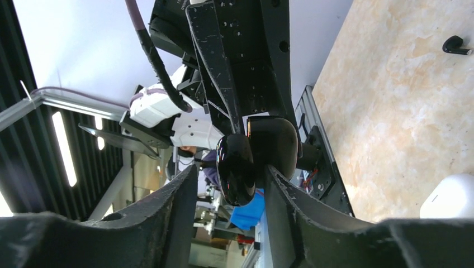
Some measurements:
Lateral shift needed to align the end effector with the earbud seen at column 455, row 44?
right 247 mm

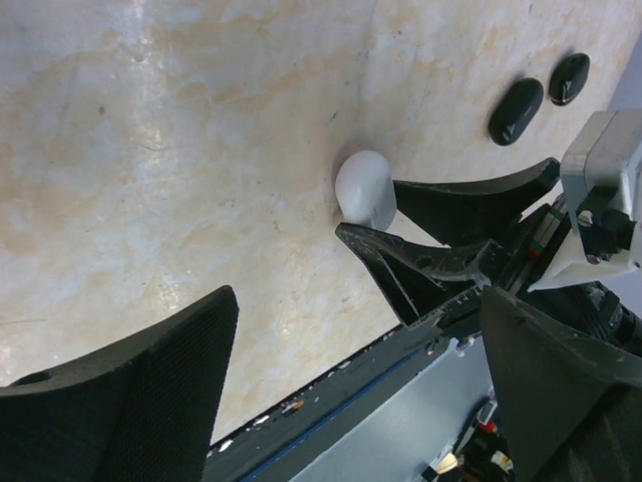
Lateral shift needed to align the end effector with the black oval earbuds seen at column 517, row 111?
right 140 mm

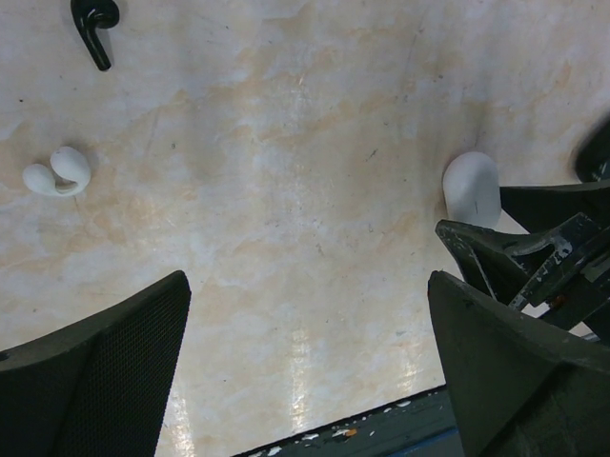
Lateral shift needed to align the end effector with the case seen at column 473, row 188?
right 115 mm

